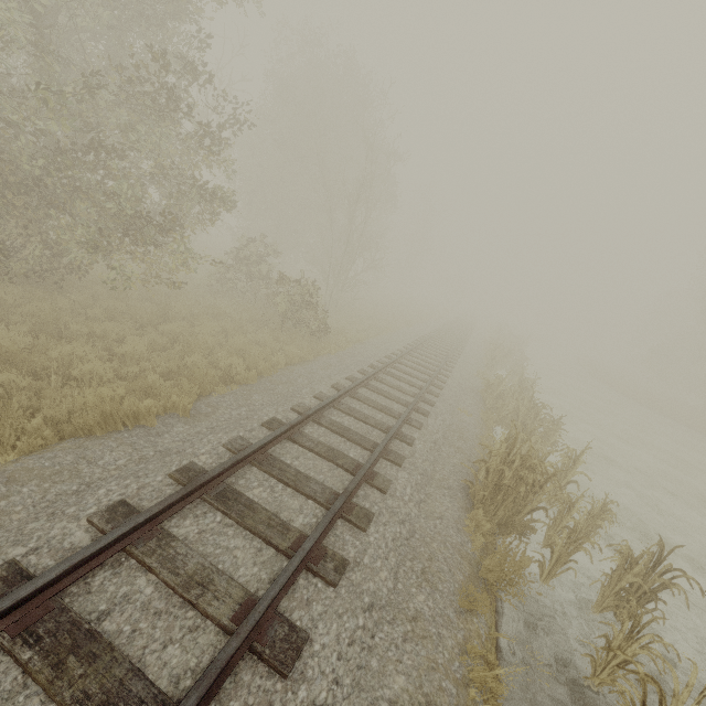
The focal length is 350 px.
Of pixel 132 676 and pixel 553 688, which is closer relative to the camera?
pixel 132 676

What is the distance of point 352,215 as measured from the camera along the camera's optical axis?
60.9 feet

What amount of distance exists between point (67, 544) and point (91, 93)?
10048mm

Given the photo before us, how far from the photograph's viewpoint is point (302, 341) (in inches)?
525

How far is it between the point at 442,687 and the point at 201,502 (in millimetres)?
3219

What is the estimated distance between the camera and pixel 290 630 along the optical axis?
128 inches

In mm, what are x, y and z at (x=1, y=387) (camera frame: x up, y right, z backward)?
(-552, -5579, -5605)

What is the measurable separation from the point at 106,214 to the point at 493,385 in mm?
13572

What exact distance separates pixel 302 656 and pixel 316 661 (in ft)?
0.41

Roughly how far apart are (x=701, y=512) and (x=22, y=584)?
17.6 meters

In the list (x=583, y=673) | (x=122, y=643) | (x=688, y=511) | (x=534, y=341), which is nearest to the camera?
(x=122, y=643)

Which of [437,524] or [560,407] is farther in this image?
[560,407]

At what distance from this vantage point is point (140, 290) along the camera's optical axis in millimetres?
12773

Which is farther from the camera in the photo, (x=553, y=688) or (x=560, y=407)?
(x=560, y=407)

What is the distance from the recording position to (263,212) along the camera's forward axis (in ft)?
88.0

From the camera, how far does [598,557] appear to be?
24.6ft

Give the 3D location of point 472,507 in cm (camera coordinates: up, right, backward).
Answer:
(-289, 223, -658)

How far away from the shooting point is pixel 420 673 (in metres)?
3.46

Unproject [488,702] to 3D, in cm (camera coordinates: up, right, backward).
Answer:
(-366, 142, -370)

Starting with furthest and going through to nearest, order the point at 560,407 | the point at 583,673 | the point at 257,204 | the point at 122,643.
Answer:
the point at 257,204 > the point at 560,407 > the point at 583,673 > the point at 122,643

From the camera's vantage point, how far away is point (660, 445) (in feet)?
63.1
